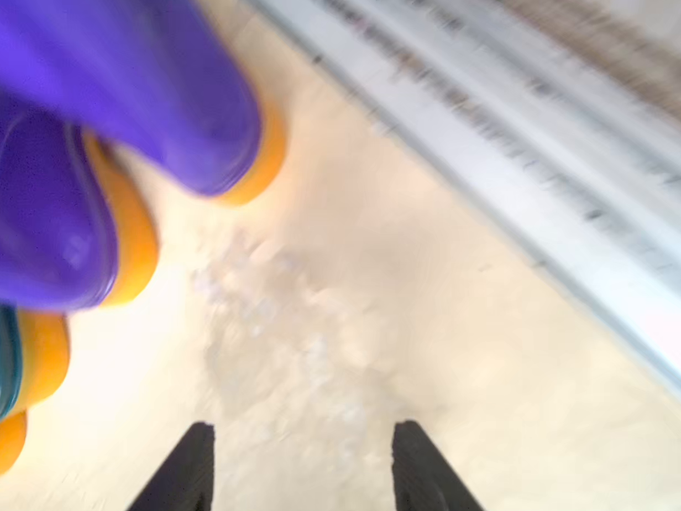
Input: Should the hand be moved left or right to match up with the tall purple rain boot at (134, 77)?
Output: left
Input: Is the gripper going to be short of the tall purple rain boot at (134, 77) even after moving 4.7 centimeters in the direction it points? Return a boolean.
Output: true
